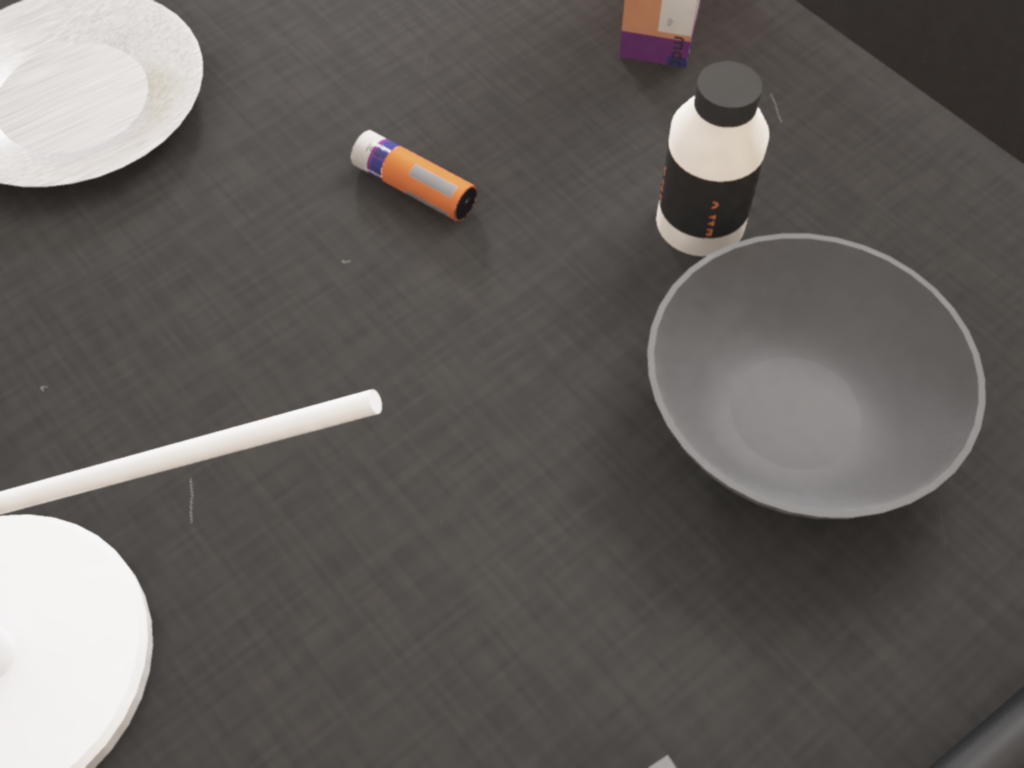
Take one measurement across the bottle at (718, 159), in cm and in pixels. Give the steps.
True size: about 4.5 cm
Opposite edges: (668, 147), (760, 170)
Size in pixels = sqrt((760 - 668)^2 + (170 - 147)^2) = 95 px
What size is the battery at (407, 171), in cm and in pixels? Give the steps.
True size: about 7.4 cm
Opposite edges: (355, 143), (471, 206)
Size in pixels = sqrt((471 - 355)^2 + (206 - 143)^2) = 132 px
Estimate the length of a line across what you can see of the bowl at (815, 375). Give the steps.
True size: about 14.9 cm
Opposite edges: (648, 348), (984, 404)
Size in pixels = sqrt((984 - 648)^2 + (404 - 348)^2) = 341 px
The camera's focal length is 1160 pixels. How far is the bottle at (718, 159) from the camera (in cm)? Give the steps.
Depth = focal length * true size / size in pixels = 1160 * 4.5 / 95 = 54.9 cm
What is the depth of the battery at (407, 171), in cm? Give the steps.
Depth = focal length * true size / size in pixels = 1160 * 7.4 / 132 = 65.0 cm
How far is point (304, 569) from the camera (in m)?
0.523
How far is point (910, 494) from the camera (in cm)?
49.2
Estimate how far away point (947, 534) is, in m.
0.530
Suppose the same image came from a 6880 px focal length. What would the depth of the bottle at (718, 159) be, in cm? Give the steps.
Depth = focal length * true size / size in pixels = 6880 * 4.5 / 95 = 325.9 cm
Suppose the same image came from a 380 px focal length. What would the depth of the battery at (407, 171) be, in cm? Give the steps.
Depth = focal length * true size / size in pixels = 380 * 7.4 / 132 = 21.3 cm
